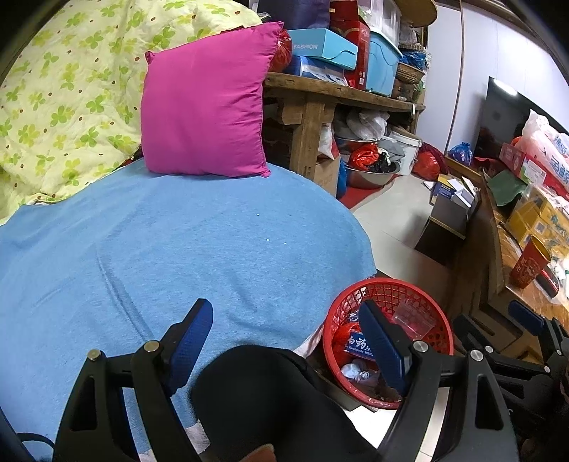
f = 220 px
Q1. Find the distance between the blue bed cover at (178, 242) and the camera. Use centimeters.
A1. Around 32.4 centimeters.

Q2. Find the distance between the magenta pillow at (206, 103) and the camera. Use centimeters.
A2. Around 35.1 centimeters.

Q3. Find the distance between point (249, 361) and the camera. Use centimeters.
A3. Around 17.8 centimeters.

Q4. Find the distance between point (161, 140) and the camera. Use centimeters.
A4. Around 42.0 centimeters.

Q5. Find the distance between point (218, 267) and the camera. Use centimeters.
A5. Around 29.4 centimeters.

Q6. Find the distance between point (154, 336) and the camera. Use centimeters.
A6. Around 20.7 centimeters.

